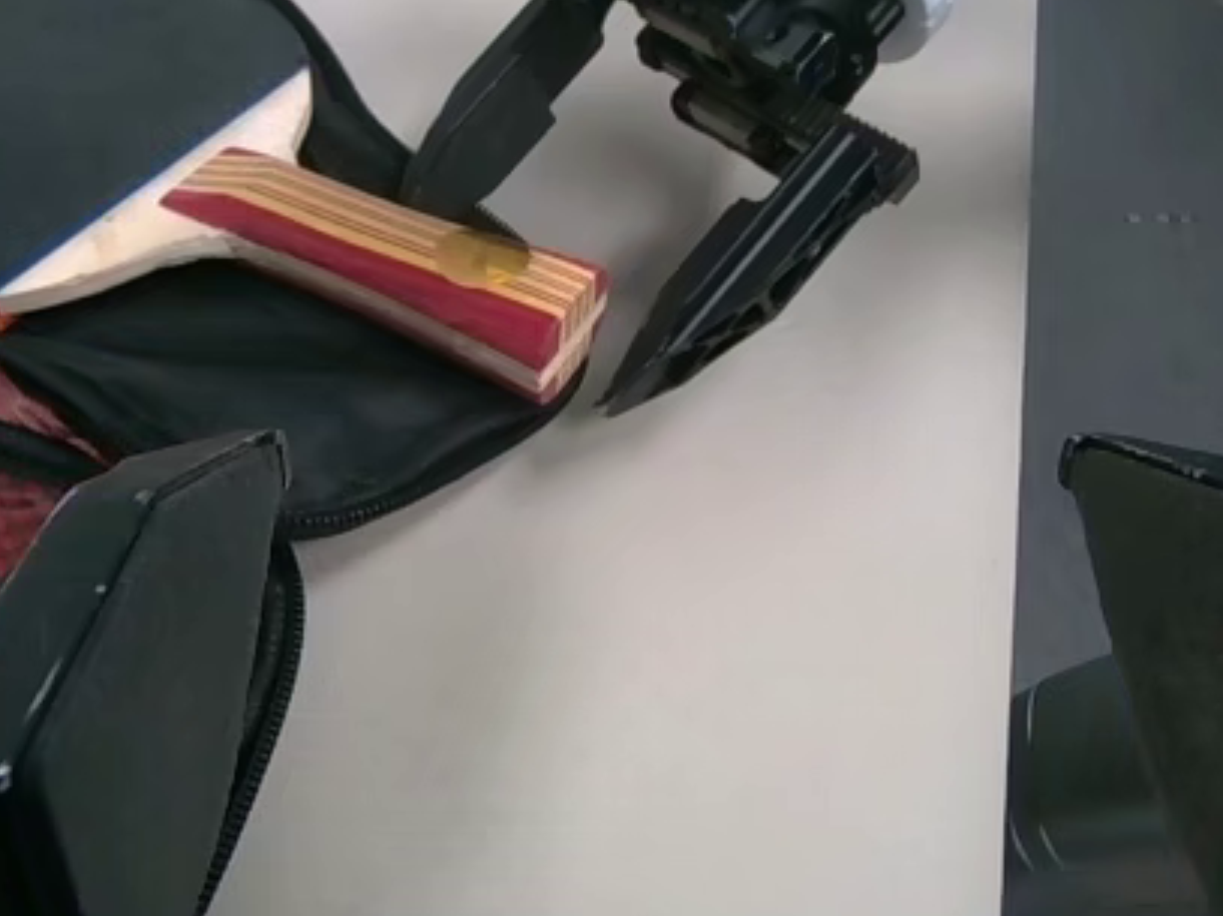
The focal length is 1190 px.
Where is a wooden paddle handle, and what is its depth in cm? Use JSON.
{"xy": [512, 307], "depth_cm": 24.4}
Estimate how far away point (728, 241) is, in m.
0.24
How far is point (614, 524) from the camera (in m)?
0.25
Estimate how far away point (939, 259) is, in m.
0.32
